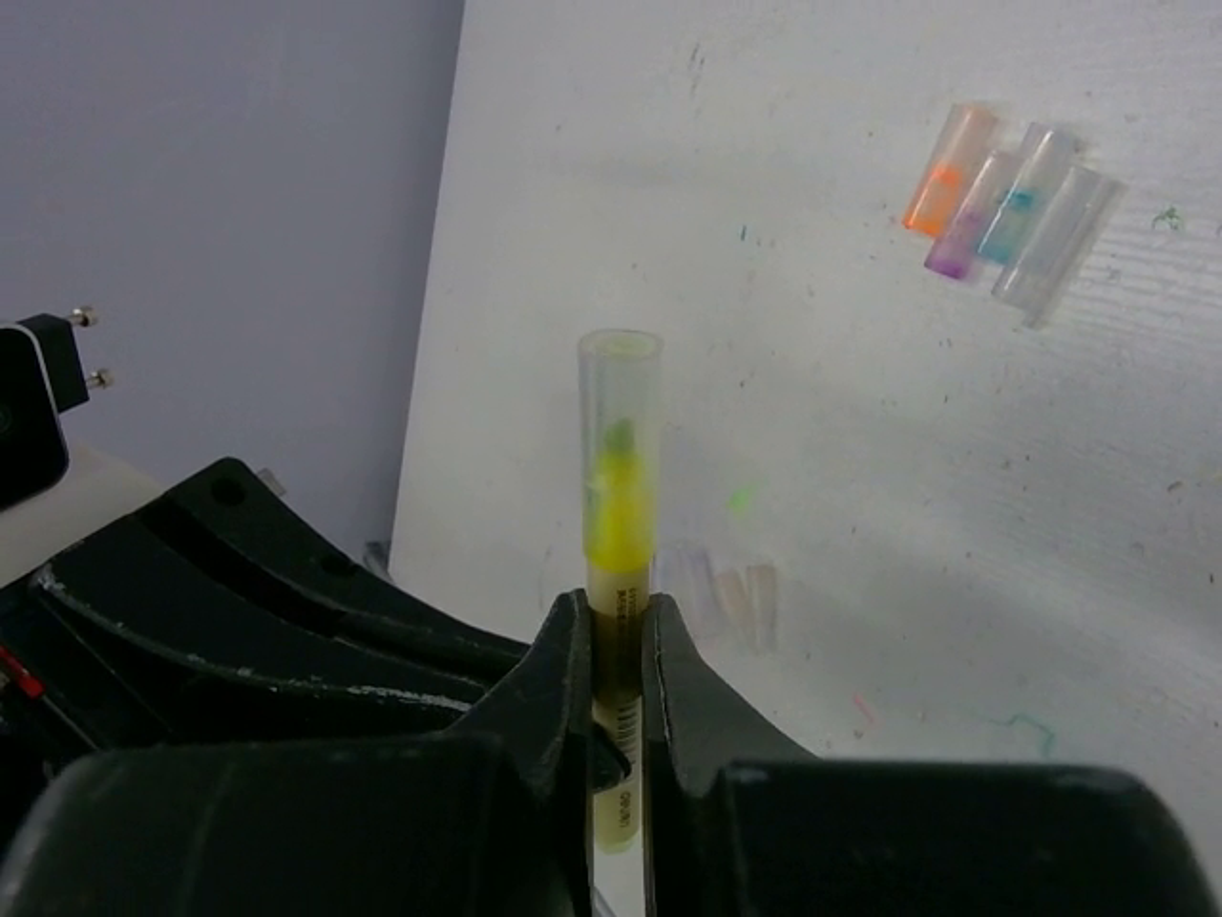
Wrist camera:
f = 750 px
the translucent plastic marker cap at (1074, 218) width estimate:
0.017 metres
